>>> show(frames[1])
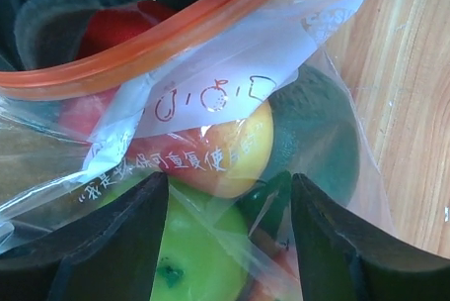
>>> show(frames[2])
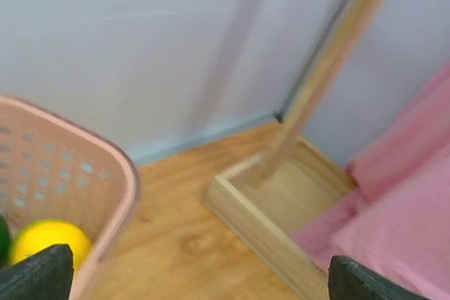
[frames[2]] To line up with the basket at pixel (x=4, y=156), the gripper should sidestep left.
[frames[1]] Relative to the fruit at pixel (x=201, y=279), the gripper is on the right.
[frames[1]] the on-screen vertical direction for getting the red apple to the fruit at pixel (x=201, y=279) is down
